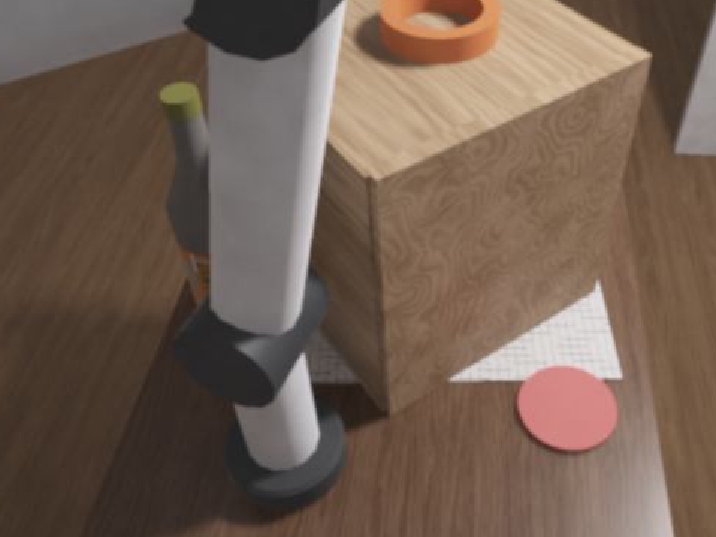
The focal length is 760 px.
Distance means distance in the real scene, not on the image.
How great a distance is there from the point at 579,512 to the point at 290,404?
0.911ft

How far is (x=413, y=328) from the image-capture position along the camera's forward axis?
671 millimetres

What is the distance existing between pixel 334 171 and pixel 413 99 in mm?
87

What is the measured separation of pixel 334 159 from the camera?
0.57m

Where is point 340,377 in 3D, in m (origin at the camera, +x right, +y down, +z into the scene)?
(-0.018, 0.112, 0.781)

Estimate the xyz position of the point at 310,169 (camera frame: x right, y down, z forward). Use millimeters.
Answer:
(-26, -55, 423)

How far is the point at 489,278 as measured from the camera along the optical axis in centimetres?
69.2

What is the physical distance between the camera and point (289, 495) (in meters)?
0.67

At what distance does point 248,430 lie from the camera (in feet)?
2.10

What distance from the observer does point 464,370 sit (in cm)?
77.4

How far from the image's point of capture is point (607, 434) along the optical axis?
2.327 ft

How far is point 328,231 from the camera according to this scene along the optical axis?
652 millimetres

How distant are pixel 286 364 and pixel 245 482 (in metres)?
0.18

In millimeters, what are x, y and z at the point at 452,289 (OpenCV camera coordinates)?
(84, 19, 667)

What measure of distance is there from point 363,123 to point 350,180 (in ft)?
0.16

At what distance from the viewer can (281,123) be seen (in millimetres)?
382

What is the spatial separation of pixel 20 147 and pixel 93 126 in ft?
0.77
